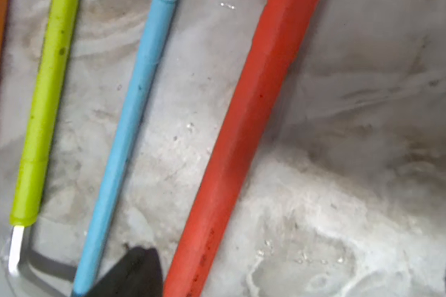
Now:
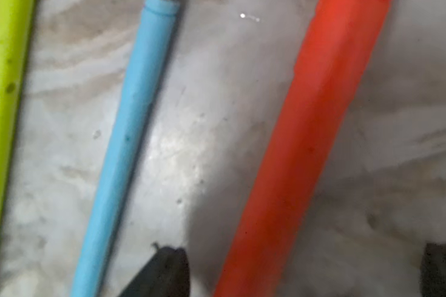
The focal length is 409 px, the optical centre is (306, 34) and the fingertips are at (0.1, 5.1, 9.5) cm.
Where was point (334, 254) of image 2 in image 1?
[285, 181]
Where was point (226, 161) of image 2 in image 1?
[208, 109]
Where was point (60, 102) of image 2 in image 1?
[95, 63]
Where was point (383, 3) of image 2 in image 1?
out of view
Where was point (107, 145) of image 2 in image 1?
[126, 96]
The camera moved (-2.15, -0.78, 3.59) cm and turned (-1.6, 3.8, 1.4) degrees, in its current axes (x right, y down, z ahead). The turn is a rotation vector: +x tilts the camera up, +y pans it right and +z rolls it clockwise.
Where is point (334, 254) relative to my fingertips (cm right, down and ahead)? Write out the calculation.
Same point in image 1: (285, 181)
Lens distortion: small
Corrected for the turn = (285, 181) rotated by (1.6, -3.8, -1.4) degrees = (261, 170)
Disparity in y = 170 − 254 = -84 px
Pixels from centre = 170 − 34 = 136 px
Depth = (focal length × move down − pixels from centre × move ahead) ÷ disparity = (409 × (-0.78) − 136 × 3.59) ÷ (-84) = (-319.02 − 488.24) ÷ (-84) = -807.26 ÷ (-84) = 9.6 cm
Right of the camera ≈ 0.7 cm
Down from the camera ≈ 4.8 cm
Offset = (right, down, depth) − fingertips = (0.7, 4.8, 9.6) − (0.1, 5.1, 9.5) = (0.6, -0.3, 0.1) cm
Would the fingertips close on that exact spot? yes
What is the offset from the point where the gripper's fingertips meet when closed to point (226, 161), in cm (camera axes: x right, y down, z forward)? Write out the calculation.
Same point in image 1: (208, 109)
Lens distortion: small
Corrected for the turn = (208, 109) rotated by (1.6, -3.8, -1.4) degrees = (181, 101)
Disparity in y = 101 − 161 = -60 px
Pixels from centre = 101 − 34 = 67 px
Depth = (focal length × move down − pixels from centre × move ahead) ÷ disparity = (409 × (-0.78) − 67 × 3.59) ÷ (-60) = (-319.02 − 240.53) ÷ (-60) = -559.55 ÷ (-60) = 9.3 cm
Right of the camera ≈ -1.8 cm
Down from the camera ≈ 2.7 cm
Offset = (right, down, depth) − fingertips = (-1.8, 2.7, 9.3) − (0.1, 5.1, 9.5) = (-1.9, -2.4, -0.2) cm
Would the fingertips close on that exact spot? no
